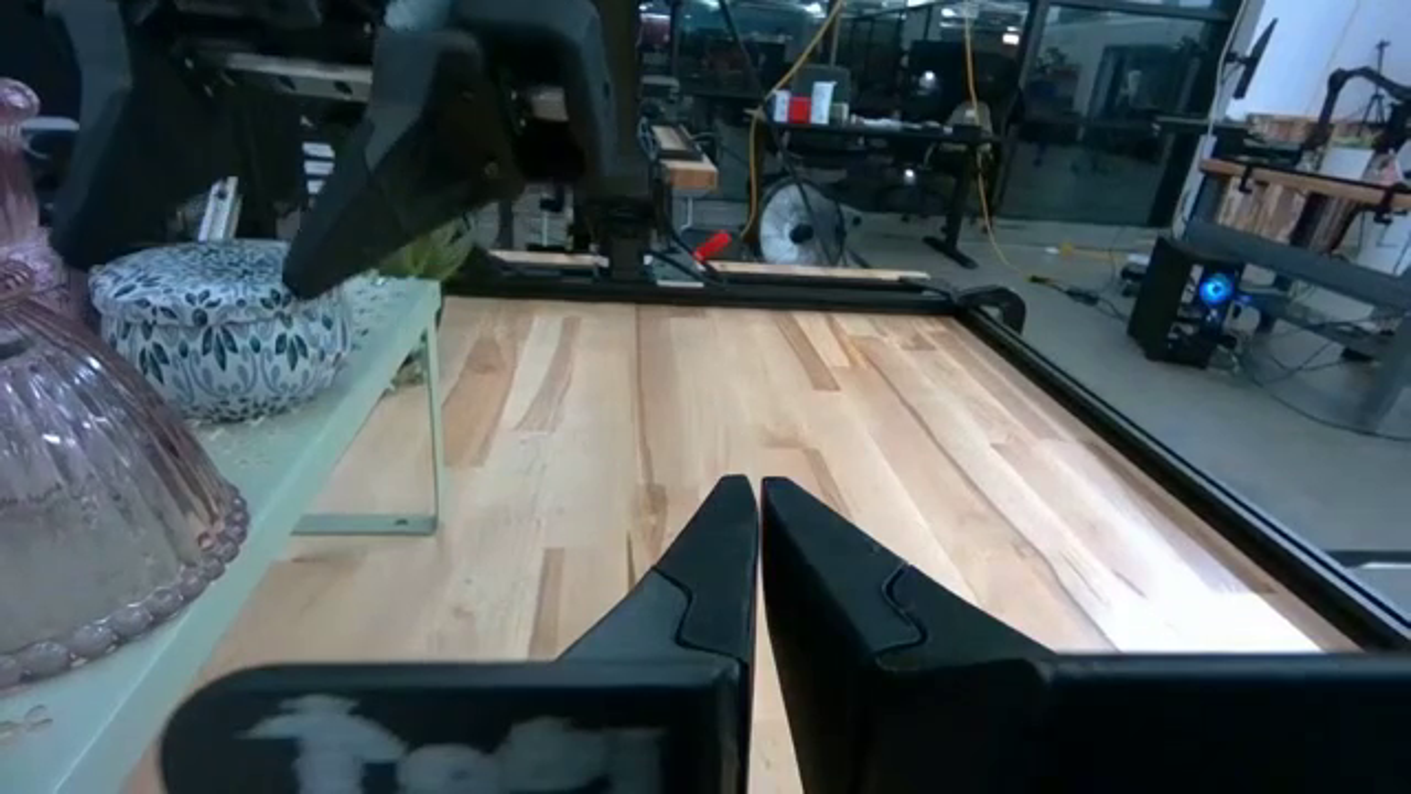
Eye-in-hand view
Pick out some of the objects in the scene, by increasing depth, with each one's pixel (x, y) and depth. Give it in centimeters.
light green shelf: [93, 724]; 11.4 cm
pink glass dome: [115, 519]; 13.1 cm
floral ceramic jar: [214, 327]; 19.0 cm
wooden workbench: [583, 437]; 48.8 cm
wooden workbench: [1361, 192]; 260.9 cm
black computer tower: [1185, 301]; 301.6 cm
white fan: [801, 223]; 346.6 cm
black desk: [708, 91]; 389.8 cm
black desk: [971, 137]; 443.8 cm

